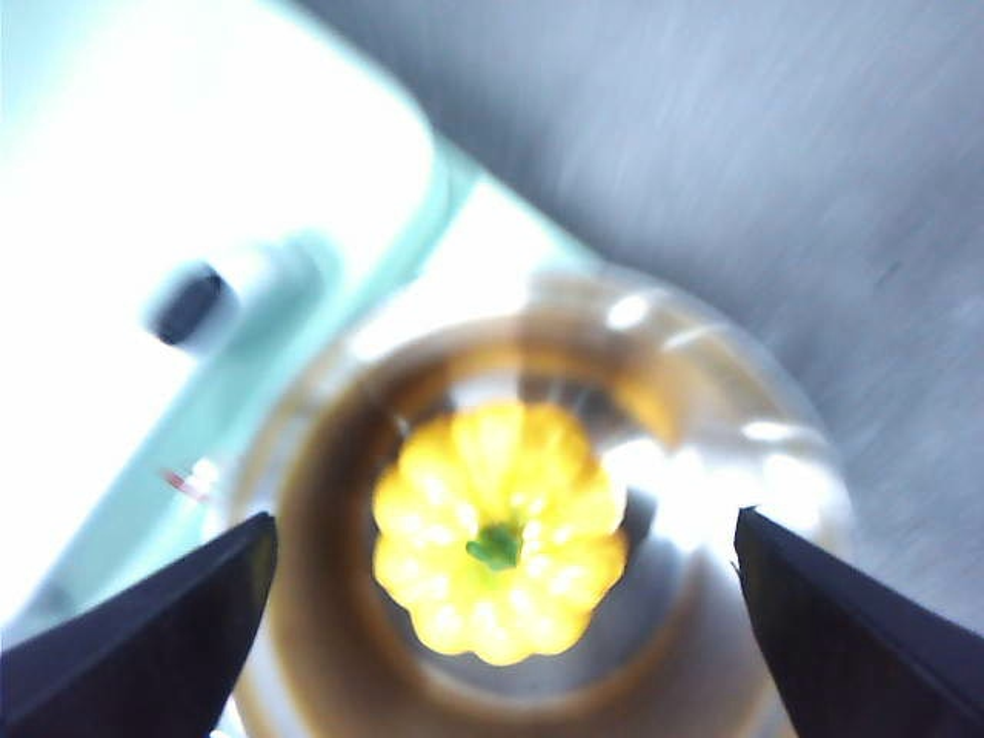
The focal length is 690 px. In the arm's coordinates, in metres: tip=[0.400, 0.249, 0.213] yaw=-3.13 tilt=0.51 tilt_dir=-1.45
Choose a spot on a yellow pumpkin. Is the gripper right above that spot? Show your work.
Yellow pumpkin: pixel (498, 551)
Where the gripper would land: (521, 504)
Error right in the picture: about -0.006 m
Error up in the picture: about -0.013 m
Picture right, in the arm's axes = (cos(yaw), sin(yaw)) = (cos(-3.13), sin(-3.13)) = (-1.000, -0.012)
Picture up, in the arm's axes = (-sin(yaw), cos(yaw)) = (0.012, -1.000)
Move = error right * picture right + error up * picture up = -0.006 * (-1.000, -0.012) + (-0.013) * (0.012, -1.000) = (0.006, 0.013) m
Goal = tip + move = (0.400, 0.249) + (0.006, 0.013) = (0.406, 0.262) m
Length of the move = sqrt(0.006^2 + 0.013^2) = 0.014 m
Lined up (within 0.02 m)? 0.014 < 0.02, so yes
